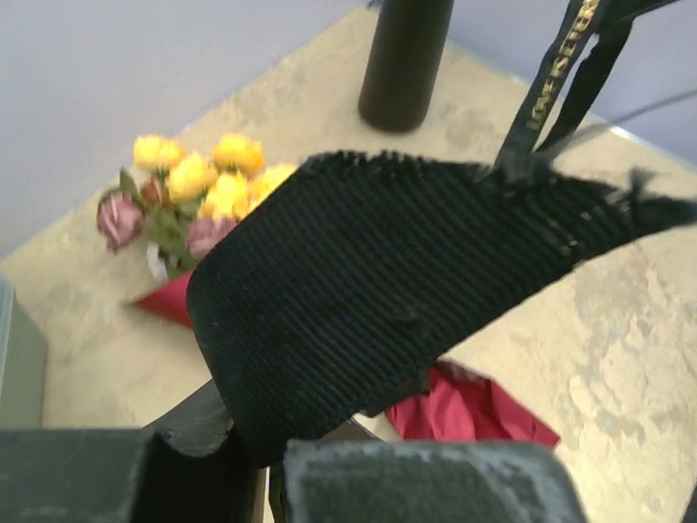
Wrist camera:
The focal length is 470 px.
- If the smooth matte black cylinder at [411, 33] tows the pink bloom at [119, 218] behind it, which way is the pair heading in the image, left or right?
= right
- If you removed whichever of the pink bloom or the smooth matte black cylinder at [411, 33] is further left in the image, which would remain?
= the smooth matte black cylinder
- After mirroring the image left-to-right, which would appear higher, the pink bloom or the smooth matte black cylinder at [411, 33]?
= the smooth matte black cylinder
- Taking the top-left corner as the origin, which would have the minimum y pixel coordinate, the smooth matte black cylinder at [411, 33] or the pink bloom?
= the smooth matte black cylinder
